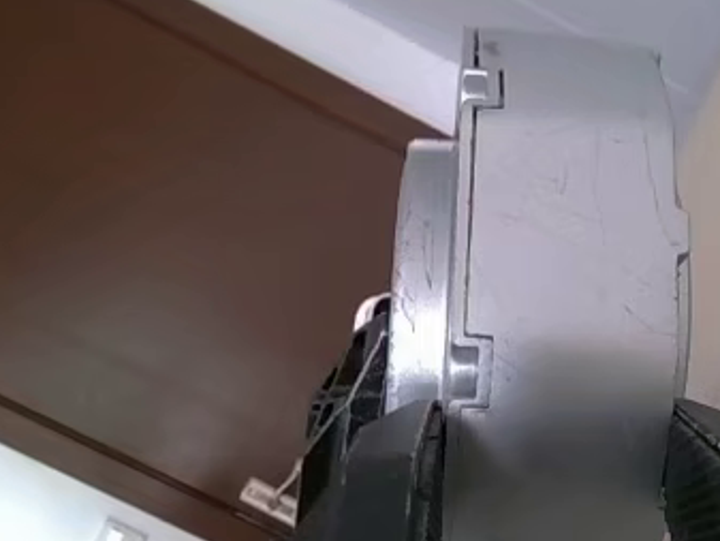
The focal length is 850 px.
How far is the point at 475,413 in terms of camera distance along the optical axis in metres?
0.094

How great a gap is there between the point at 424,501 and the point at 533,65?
6.7cm

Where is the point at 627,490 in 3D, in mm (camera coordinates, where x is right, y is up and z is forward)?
(31, -26, 95)

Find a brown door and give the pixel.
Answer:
(77, 221)

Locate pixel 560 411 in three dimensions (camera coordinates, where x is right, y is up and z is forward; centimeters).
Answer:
(2.3, -1.6, 9.4)

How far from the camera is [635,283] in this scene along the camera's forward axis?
9.6cm

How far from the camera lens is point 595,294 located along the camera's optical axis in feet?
0.314

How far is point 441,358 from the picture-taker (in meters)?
0.101

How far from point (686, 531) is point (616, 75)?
0.062 meters

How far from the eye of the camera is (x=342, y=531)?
0.069m

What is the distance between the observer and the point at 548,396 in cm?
9.4

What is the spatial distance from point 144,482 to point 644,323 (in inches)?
52.41

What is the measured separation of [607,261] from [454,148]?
0.033 m

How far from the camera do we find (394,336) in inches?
4.17

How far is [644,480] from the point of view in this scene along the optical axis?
9.4cm
